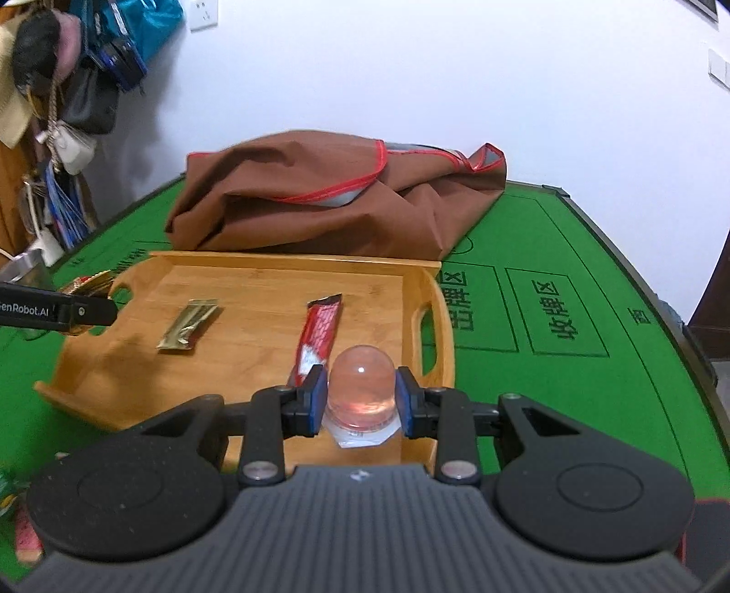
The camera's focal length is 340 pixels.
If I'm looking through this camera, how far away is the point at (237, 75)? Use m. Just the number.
0.690
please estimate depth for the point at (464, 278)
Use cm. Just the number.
39.9
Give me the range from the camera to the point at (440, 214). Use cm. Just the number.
42.8
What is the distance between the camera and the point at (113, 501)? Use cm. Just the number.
3.8
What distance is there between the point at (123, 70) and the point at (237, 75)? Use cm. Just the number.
30.0
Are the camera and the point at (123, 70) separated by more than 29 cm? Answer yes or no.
Yes.
